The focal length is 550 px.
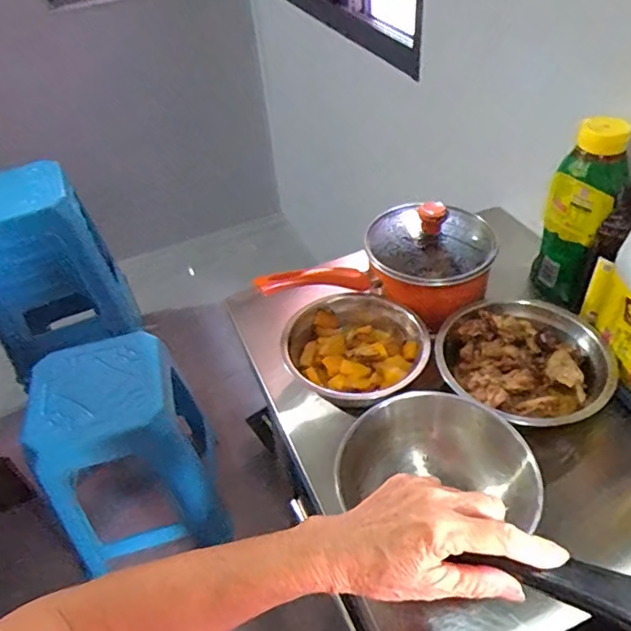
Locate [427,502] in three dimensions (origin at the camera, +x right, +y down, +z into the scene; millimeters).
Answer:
(70, 118, 347)

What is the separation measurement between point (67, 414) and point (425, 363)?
2.677ft

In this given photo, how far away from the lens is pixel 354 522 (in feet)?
1.187

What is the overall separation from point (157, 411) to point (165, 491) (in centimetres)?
45.5

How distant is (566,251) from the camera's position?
739 mm

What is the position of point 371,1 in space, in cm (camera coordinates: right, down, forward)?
(13.6, -76.5, 134.3)

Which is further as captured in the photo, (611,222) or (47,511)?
(47,511)

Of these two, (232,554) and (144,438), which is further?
(144,438)

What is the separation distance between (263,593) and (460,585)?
4.86 inches

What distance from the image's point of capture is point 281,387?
184.7 cm

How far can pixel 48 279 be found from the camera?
1.566 metres

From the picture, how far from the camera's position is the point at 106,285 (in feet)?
5.571

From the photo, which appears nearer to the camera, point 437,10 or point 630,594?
point 630,594

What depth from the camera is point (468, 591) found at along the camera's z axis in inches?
13.36

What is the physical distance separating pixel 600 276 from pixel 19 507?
1.416 m

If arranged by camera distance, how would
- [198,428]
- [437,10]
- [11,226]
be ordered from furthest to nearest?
[198,428] > [11,226] > [437,10]

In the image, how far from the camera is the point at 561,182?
69.5cm

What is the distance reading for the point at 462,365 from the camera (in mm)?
673

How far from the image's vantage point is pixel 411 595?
34.1 cm

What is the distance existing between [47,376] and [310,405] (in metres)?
0.841

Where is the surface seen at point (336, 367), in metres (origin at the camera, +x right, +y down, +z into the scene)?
(0.025, 0.063, 0.677)

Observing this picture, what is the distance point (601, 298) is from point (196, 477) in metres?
1.144

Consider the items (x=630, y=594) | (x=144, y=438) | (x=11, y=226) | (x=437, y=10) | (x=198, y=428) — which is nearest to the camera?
(x=630, y=594)
